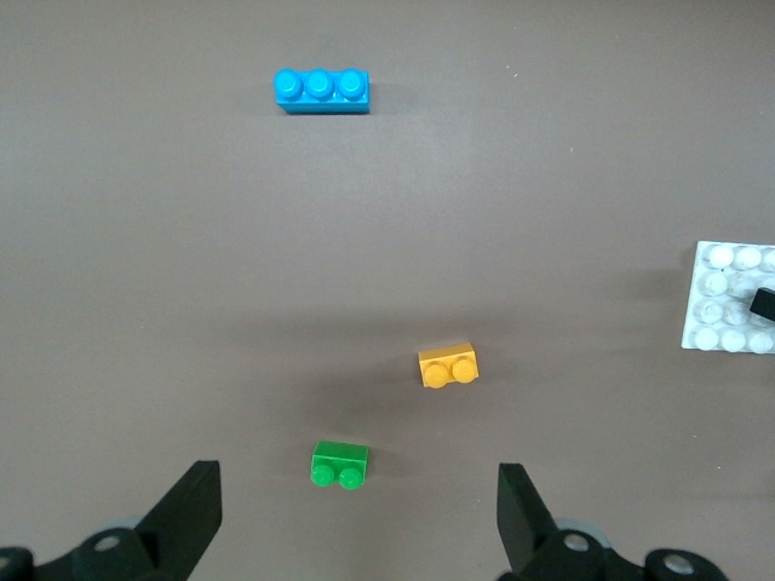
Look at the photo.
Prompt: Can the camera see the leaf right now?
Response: no

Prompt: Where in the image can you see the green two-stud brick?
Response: column 340, row 462

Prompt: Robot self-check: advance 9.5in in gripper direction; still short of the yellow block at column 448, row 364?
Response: yes

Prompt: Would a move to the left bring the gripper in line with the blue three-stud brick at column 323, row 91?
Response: yes

